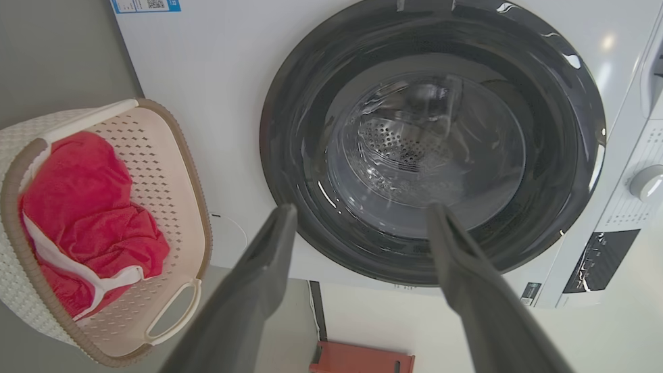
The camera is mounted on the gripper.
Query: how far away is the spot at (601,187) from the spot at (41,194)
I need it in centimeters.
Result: 76.0 centimeters.
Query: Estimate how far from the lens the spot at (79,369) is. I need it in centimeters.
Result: 52.1 centimeters.
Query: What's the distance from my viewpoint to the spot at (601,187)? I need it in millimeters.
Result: 455 millimeters.
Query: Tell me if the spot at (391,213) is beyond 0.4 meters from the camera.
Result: Yes.
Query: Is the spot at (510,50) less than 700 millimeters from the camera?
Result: Yes.
